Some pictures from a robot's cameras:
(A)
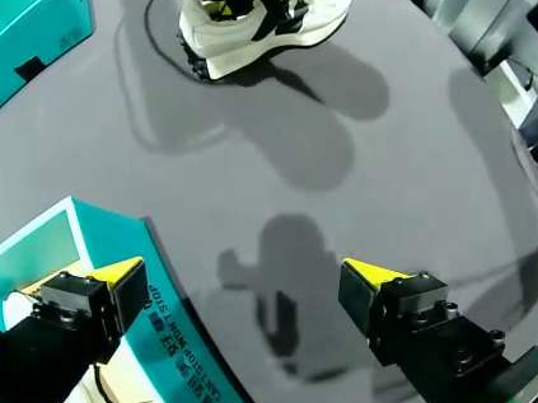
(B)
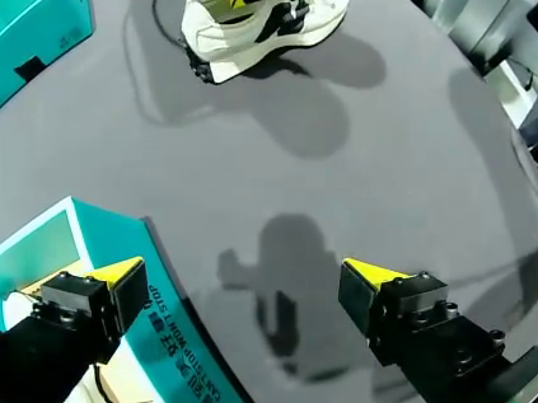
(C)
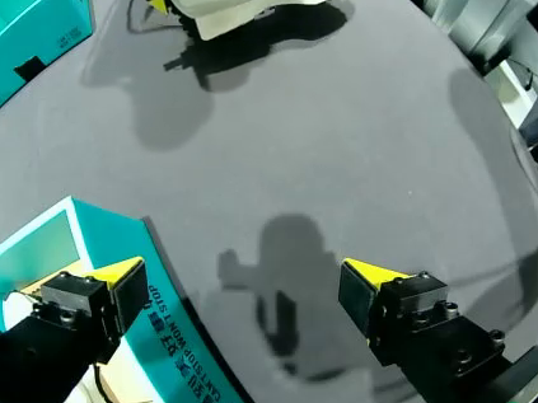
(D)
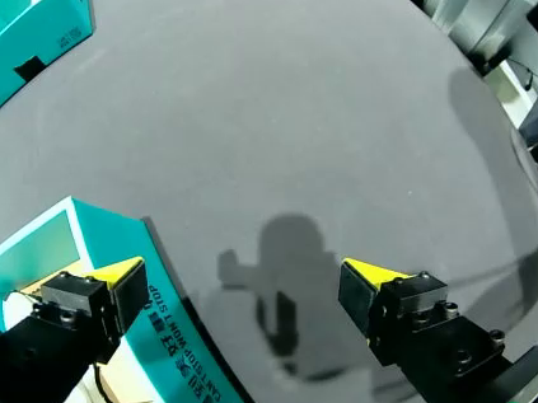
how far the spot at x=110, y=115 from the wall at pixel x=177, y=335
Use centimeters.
30.9
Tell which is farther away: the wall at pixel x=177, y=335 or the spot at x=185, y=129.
spot at x=185, y=129
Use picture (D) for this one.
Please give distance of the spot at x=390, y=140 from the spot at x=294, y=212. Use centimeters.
16.3
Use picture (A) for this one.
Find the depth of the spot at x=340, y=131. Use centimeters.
32.9
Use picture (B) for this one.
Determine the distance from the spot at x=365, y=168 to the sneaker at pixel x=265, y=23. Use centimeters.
22.3
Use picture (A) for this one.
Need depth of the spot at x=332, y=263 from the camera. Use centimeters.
29.9
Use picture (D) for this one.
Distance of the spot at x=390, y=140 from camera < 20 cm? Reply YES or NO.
NO
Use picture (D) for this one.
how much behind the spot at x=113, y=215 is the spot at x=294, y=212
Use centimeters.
7.5
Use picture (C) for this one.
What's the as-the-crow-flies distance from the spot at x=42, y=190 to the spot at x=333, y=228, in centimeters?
42.5
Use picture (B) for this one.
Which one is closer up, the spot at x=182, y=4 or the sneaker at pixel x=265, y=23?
sneaker at pixel x=265, y=23
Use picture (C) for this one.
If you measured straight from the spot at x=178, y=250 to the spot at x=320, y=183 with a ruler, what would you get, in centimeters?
18.5
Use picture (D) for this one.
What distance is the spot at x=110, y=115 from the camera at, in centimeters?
33.1
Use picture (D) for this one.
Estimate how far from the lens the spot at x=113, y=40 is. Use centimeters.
36.0
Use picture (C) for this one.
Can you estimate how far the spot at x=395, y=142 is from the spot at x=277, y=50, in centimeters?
21.7
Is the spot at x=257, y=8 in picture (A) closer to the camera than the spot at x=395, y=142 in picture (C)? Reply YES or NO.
YES
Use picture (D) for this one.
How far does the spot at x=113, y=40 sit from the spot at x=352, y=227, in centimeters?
49.5
